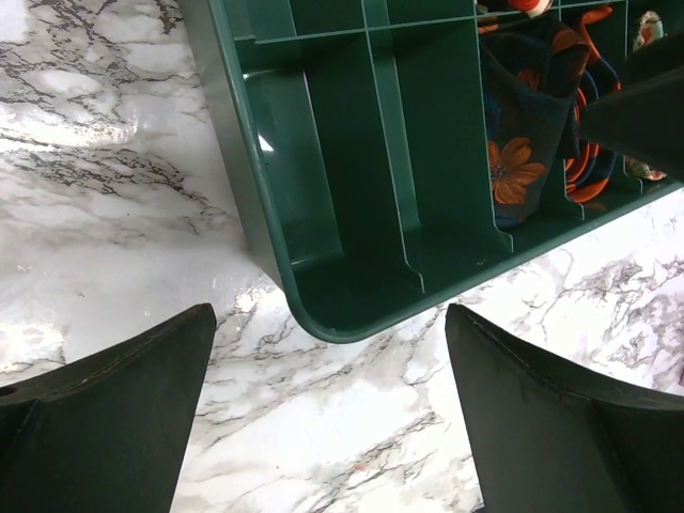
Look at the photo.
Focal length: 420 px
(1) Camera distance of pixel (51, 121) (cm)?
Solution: Depth: 17.8 centimeters.
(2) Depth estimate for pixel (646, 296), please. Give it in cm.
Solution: Close to 44.9 centimeters.
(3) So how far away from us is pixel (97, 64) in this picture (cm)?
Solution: Around 18.1 centimeters.
